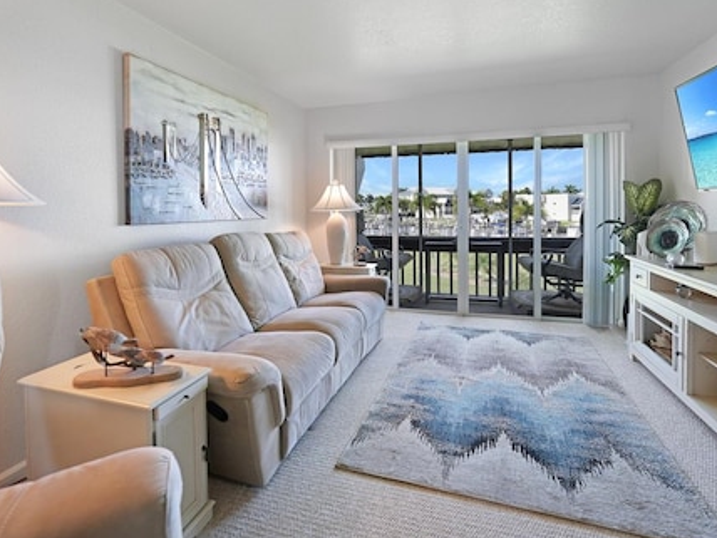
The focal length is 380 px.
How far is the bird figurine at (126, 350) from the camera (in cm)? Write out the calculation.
Opposite edges: (81, 330), (160, 364)
True span ≈ 31.7 cm
Span in the image = √((160 − 81)² + (364 − 330)²) = 86 px
Depth = focal length × true span / span in the image = 380 × 31.7 / 86 = 140.1 cm
